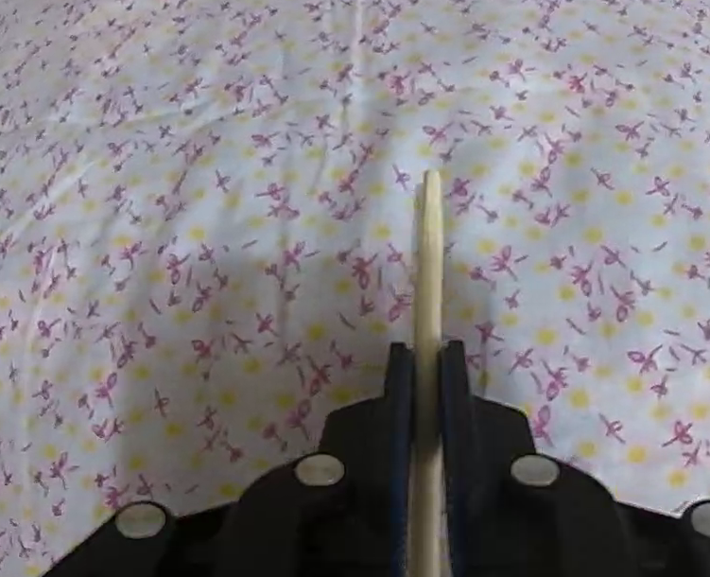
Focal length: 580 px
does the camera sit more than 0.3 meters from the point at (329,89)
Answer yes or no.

no

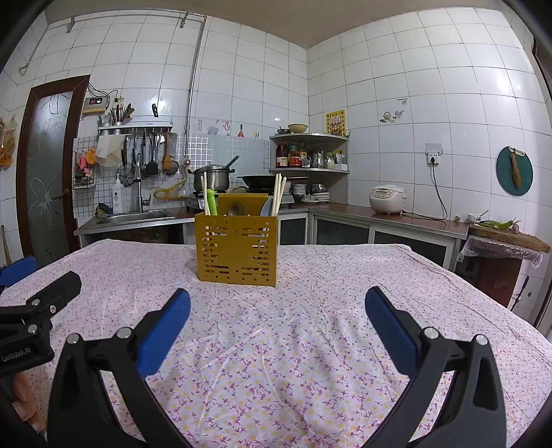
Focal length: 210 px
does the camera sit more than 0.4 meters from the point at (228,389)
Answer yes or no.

no

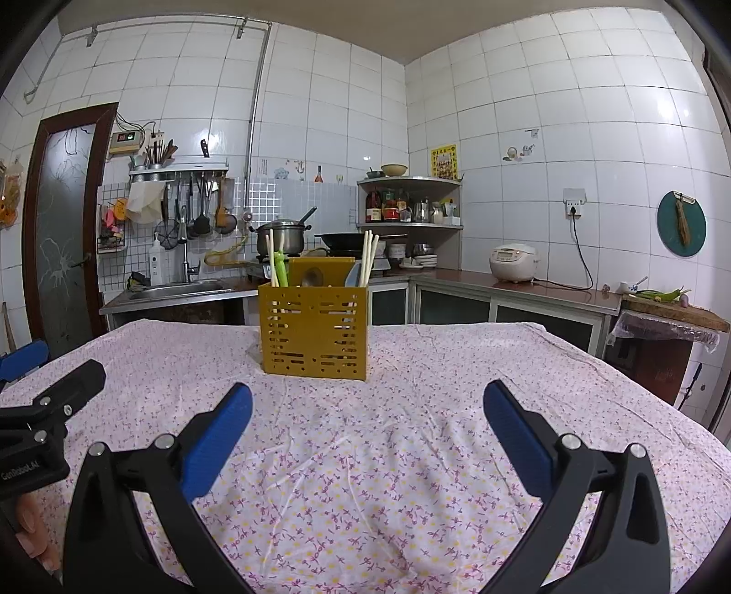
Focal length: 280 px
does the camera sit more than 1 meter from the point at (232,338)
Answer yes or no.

no

